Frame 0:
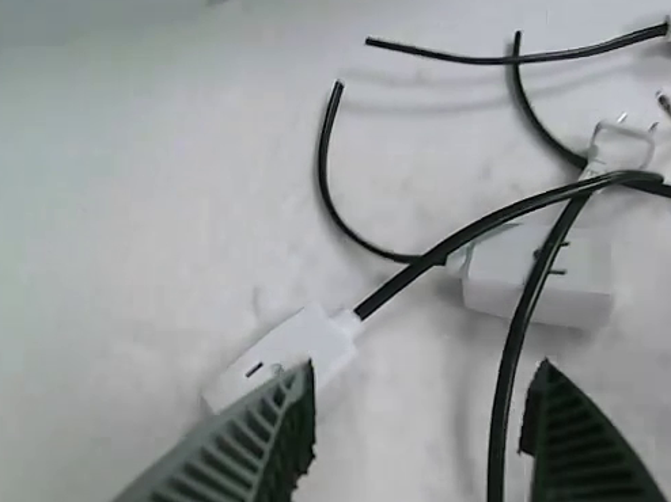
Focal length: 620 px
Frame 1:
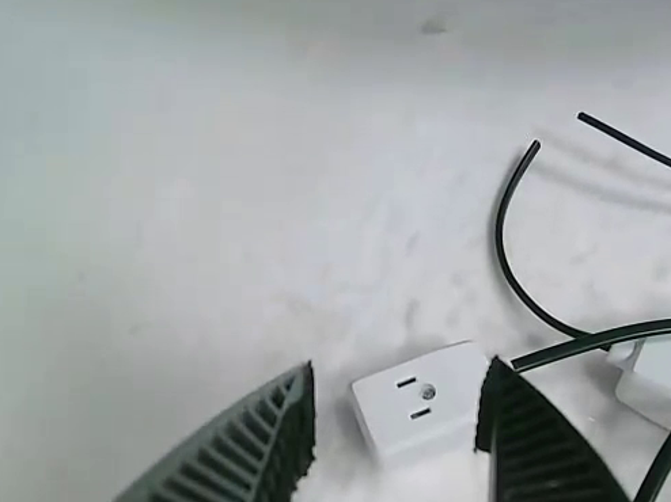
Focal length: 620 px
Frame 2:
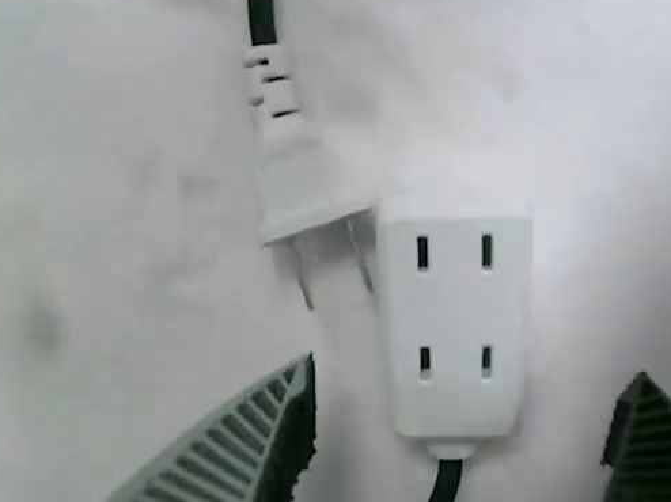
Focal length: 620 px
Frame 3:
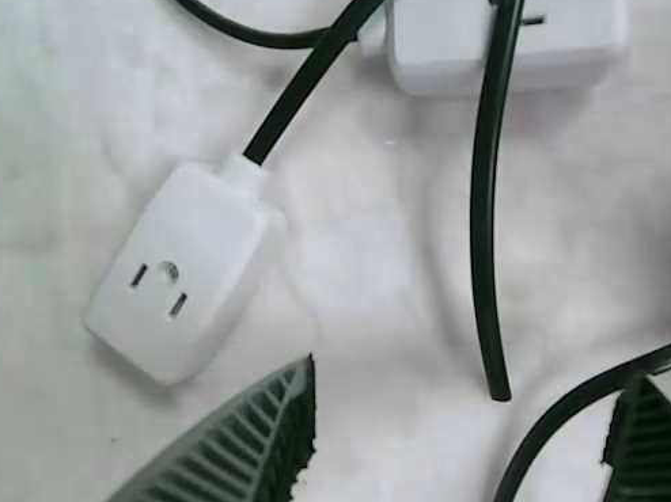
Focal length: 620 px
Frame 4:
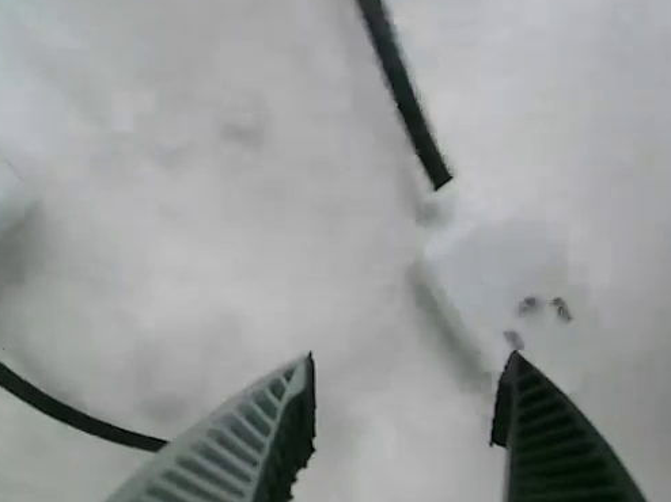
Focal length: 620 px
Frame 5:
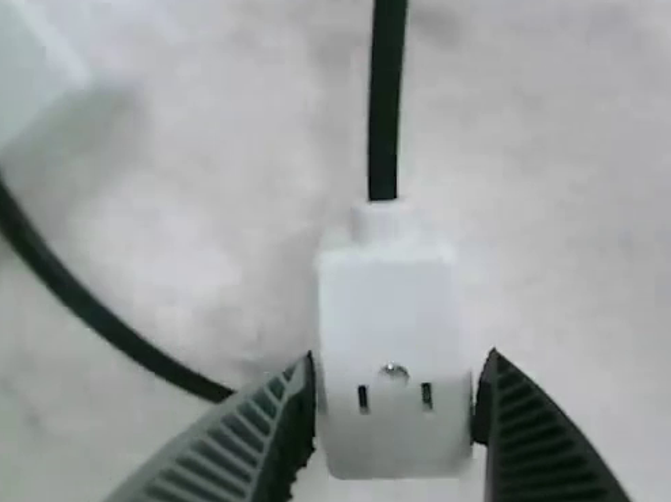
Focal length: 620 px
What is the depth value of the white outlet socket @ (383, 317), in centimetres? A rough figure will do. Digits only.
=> 11
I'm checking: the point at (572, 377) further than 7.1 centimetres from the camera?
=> Yep.
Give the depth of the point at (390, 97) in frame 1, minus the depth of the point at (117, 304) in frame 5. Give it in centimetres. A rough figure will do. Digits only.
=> 15
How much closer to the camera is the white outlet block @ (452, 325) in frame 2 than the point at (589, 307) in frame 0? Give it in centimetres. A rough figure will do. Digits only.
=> 5
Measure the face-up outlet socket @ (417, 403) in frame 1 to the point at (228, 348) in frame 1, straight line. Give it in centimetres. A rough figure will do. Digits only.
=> 7
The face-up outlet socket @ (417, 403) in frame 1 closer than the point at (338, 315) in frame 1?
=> Yep.
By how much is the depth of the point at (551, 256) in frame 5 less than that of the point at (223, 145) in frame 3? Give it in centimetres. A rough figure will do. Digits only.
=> 3
